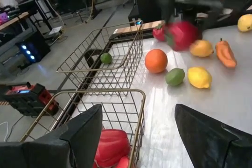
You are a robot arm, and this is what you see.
Report fingertip-to-lemon at (199, 77) range. (Unit: millimeters)
Answer:
327 millimetres
